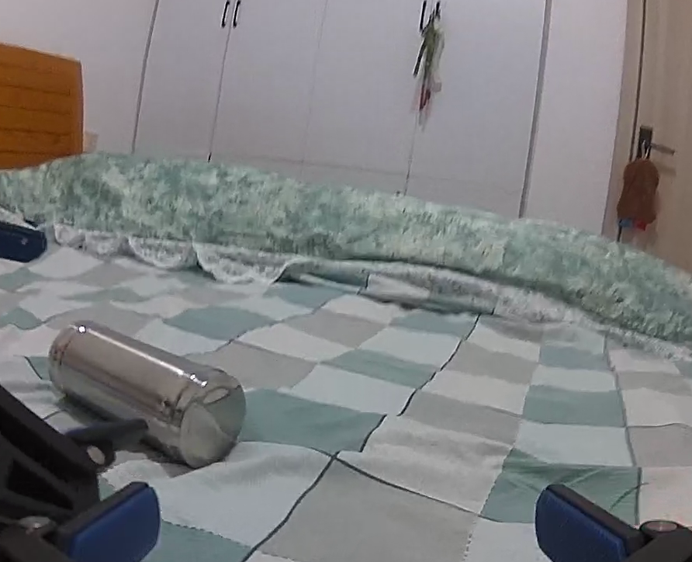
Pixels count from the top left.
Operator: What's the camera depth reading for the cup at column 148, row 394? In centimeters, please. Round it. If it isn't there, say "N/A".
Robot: 33 centimeters
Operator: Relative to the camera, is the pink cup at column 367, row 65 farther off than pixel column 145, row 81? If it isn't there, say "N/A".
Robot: N/A
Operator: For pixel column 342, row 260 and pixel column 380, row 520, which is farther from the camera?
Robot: pixel column 342, row 260
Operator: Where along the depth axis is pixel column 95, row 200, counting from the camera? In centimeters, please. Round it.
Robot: 116 centimeters
